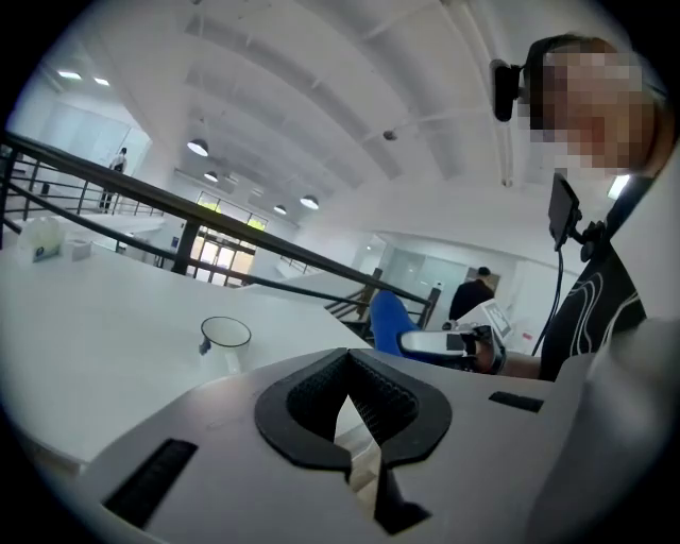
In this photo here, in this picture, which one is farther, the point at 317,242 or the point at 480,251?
the point at 317,242

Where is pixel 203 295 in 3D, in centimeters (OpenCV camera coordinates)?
(-45.0, 7.8, 41.4)

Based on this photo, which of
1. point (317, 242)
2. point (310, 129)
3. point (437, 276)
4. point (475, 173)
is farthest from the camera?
point (317, 242)

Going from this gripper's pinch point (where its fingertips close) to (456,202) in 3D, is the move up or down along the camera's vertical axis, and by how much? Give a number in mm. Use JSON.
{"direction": "up", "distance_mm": 1353}

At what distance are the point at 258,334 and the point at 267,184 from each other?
19.679ft

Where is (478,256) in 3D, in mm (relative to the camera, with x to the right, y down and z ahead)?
(2882, -323, 2865)

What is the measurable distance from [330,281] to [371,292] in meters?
1.177

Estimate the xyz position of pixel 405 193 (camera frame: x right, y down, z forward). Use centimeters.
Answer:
(135.9, -174.0, 326.8)

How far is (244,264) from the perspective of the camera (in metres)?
4.977

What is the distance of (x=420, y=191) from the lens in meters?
3.033

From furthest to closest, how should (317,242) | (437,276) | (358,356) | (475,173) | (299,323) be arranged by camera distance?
(317,242)
(437,276)
(475,173)
(299,323)
(358,356)

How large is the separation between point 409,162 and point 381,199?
108.2cm

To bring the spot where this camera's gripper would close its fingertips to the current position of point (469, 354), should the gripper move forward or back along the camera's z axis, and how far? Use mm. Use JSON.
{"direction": "forward", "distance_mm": 52}

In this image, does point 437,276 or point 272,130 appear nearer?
point 272,130

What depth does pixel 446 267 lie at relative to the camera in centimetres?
390.7

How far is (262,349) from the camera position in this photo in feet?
1.126

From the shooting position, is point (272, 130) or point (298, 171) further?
point (298, 171)

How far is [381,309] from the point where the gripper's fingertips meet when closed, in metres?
0.104

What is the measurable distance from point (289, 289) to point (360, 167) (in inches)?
148.93

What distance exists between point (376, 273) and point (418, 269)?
164.7cm

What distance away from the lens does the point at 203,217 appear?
0.523m

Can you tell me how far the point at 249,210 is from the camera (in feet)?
16.520

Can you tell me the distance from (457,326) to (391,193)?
3924 mm

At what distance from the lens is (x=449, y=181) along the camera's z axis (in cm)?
261.7

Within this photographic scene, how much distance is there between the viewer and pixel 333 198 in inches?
192.84

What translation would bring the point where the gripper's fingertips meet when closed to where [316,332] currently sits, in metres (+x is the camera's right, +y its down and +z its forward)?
(-0.113, 0.170, 0.457)

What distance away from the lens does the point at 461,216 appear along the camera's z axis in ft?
8.051
